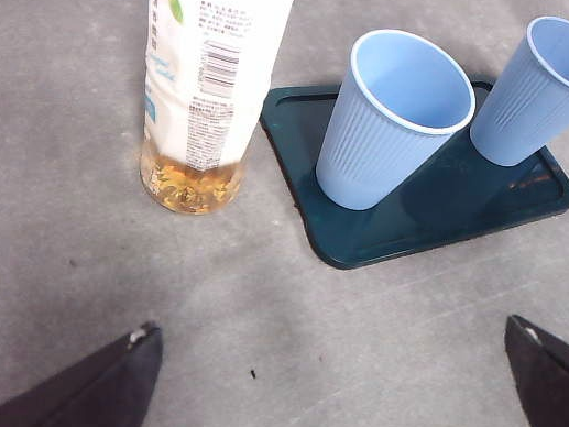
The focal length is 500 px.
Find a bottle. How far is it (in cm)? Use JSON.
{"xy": [220, 2], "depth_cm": 20.0}
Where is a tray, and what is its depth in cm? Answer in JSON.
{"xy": [460, 196], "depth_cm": 41.9}
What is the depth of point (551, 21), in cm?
40.6
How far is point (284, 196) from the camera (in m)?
0.366
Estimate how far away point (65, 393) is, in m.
0.088
